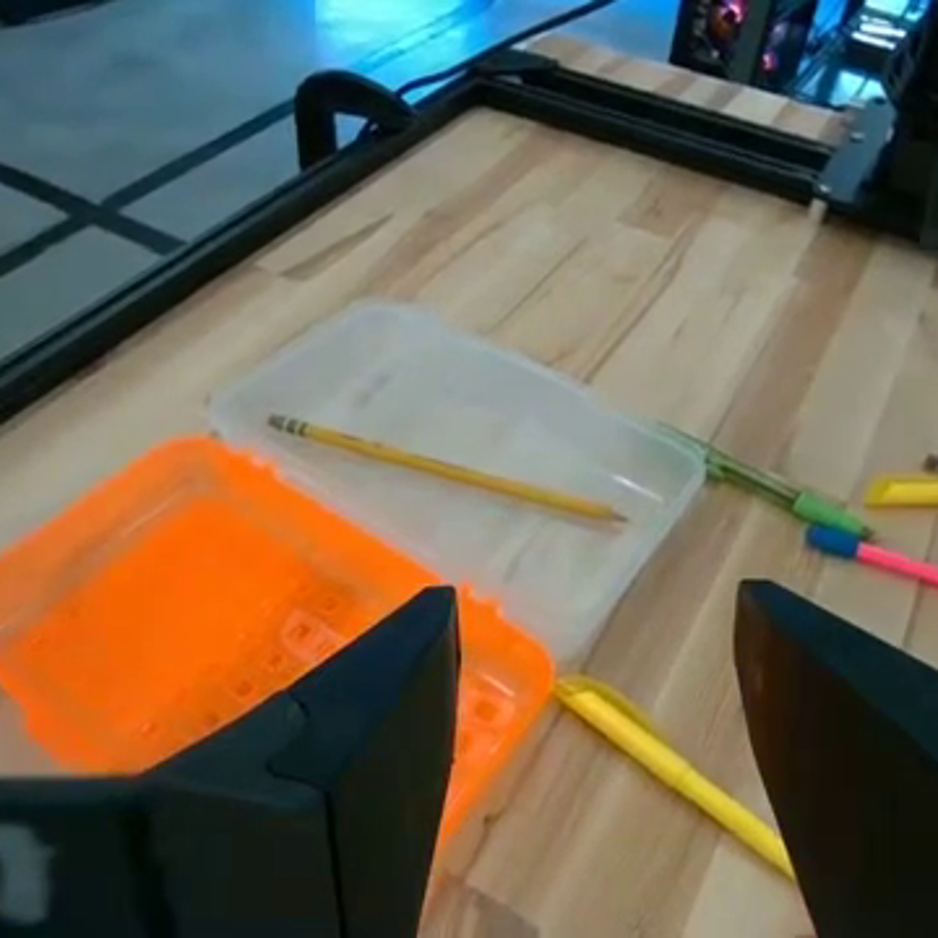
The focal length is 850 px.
From the jaws, the yellow pencil at <363, 446> is off to the left as seen in the photo.
The sideways direction that takes the gripper toward the pink pencil at <827, 538> is right.
For the yellow pen at <590, 699> to get to the pink pencil at <827, 538>, it must be dragged across the image to the right.
Looking at the image, the yellow pencil at <363, 446> is positioned relative to the yellow pen at <590, 699> in this vertical direction: up.
Toward the yellow pen at <590, 699>, the pink pencil at <827, 538> must move in the image in this vertical direction: down.
